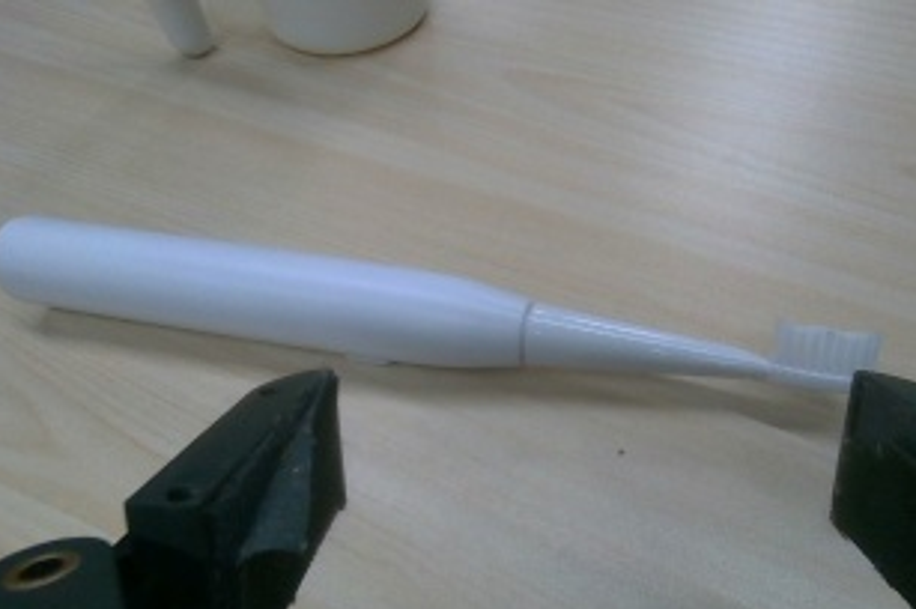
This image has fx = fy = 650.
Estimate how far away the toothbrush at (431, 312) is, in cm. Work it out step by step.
Physical span ≈ 2.2 cm
Opposite edges: (424, 362), (437, 276)
Span in pixels = √((437 − 424)² + (362 − 276)²) = 87 px
Depth = focal length × physical span / span in pixels = 650 × 2.2 / 87 = 16.4 cm
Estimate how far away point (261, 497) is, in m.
0.07
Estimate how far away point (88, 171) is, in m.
0.23
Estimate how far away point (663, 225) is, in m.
0.20
